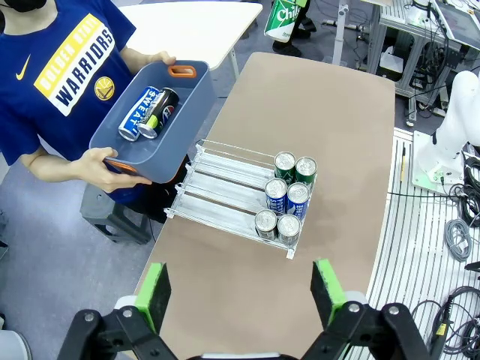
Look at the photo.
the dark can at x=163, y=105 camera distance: 572 mm.
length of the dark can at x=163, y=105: 124 mm.
